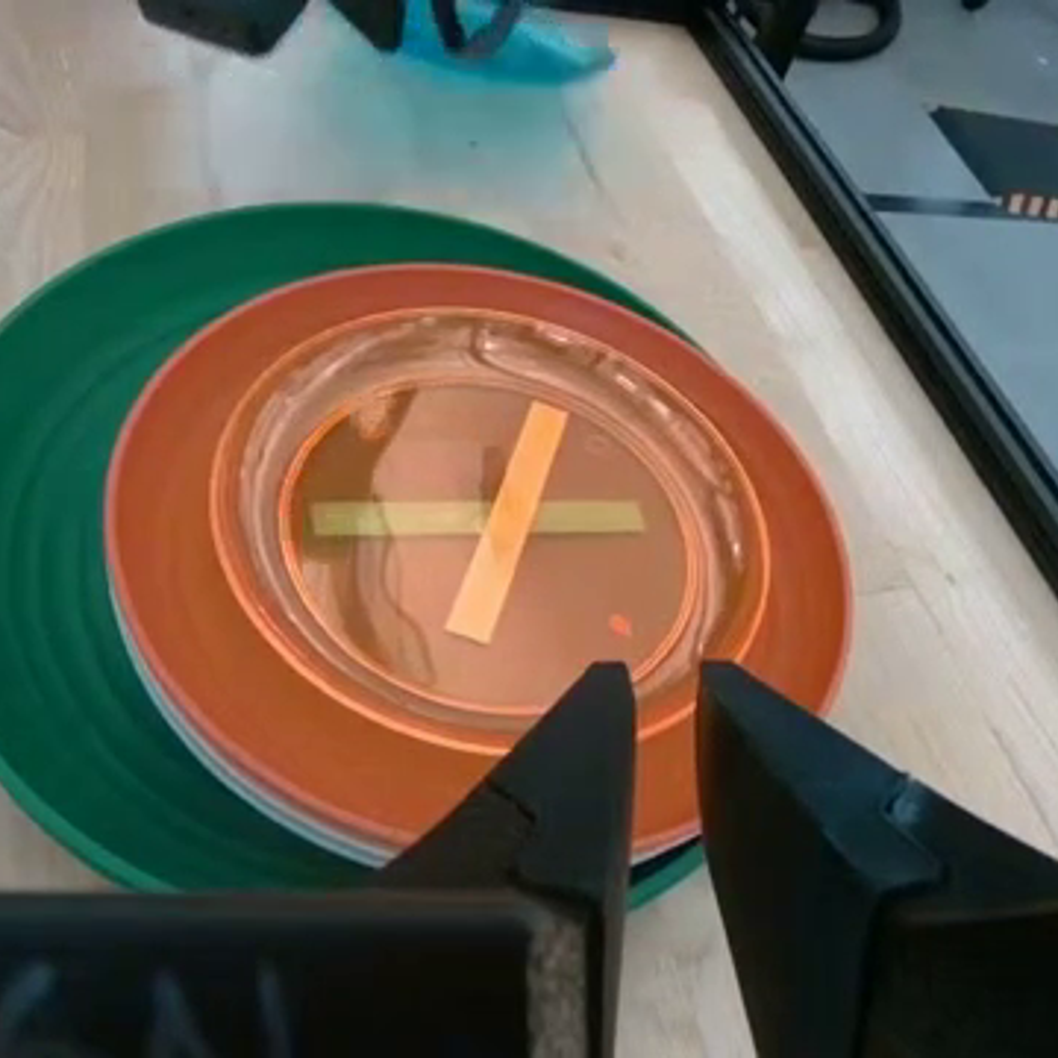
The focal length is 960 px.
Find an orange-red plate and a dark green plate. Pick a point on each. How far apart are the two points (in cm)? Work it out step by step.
Orange-red plate: pixel (336, 474), depth ≈ 27.8 cm
Dark green plate: pixel (95, 765), depth ≈ 22.2 cm
Difference in the image plane ≈ 8.4 cm
Depth difference = 27.8 - 22.2 = 5.6 cm
Distance = sqrt(difference in the image plane^2 + depth difference^2) = sqrt(8.4^2 + 5.6^2) = 10.1 cm
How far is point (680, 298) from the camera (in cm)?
43.4
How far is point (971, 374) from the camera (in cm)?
42.5
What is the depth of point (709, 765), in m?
0.096
